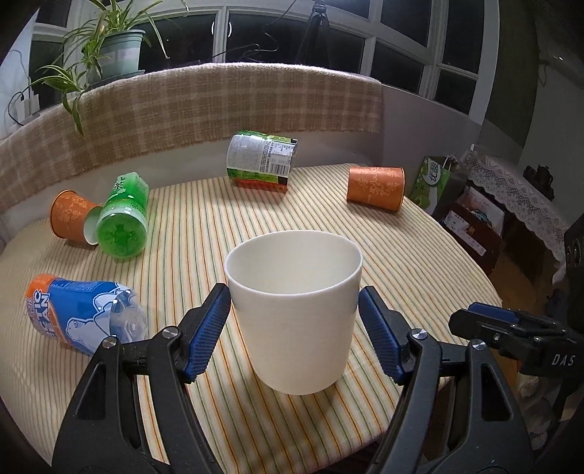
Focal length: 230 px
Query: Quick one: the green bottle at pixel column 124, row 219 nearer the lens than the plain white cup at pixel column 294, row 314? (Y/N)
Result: N
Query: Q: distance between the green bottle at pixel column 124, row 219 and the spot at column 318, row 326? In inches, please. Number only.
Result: 8.4
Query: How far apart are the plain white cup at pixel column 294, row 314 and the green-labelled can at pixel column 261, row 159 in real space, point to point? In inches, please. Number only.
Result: 10.0
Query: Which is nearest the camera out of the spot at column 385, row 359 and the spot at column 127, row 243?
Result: spot at column 385, row 359
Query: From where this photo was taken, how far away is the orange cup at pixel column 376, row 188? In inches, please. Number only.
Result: 12.0
